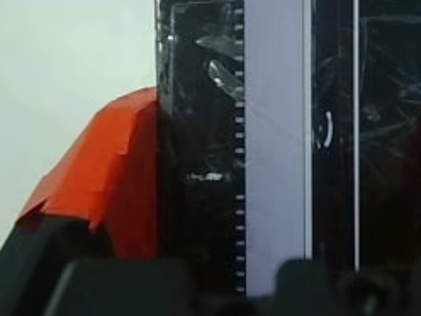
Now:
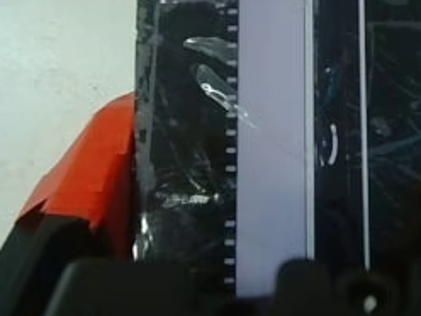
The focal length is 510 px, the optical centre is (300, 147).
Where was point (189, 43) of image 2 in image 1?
moved
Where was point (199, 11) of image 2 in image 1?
moved
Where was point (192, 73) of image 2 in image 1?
moved
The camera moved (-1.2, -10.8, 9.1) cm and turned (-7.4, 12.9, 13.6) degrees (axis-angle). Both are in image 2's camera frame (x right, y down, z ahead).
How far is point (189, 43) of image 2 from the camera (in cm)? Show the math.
Same point in image 1: it moved, so can't triangulate
Depth by eye ≈ 10.1 cm
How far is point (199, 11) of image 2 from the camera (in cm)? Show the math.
Same point in image 1: it moved, so can't triangulate
Depth by eye ≈ 10.2 cm
